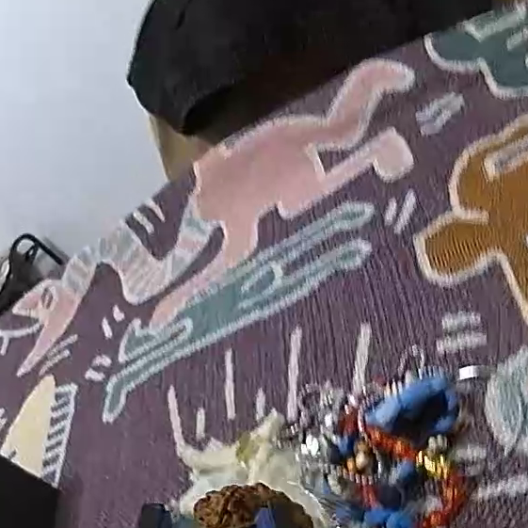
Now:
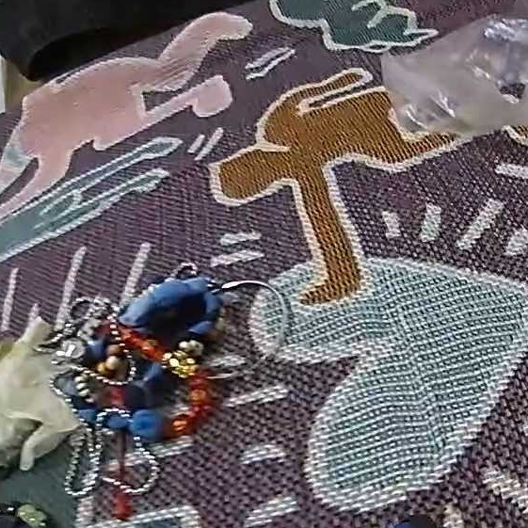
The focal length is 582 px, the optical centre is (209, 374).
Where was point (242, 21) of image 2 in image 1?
[402, 68]
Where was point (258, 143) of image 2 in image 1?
[454, 211]
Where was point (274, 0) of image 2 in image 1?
[428, 41]
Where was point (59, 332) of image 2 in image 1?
[294, 424]
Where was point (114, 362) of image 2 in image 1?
[362, 460]
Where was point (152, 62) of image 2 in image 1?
[321, 120]
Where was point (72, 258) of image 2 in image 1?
[289, 342]
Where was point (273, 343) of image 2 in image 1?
[512, 434]
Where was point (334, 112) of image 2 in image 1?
[522, 173]
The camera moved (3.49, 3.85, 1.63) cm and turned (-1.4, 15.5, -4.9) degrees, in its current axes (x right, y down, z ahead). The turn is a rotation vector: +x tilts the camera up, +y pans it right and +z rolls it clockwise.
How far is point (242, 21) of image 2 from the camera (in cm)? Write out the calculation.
Same point in image 1: (402, 68)
Lens distortion: too large to triangulate
Estimated depth ≈ 38.3 cm
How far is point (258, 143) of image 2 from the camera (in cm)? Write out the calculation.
Same point in image 1: (454, 211)
Lens distortion: too large to triangulate
Estimated depth ≈ 30.9 cm
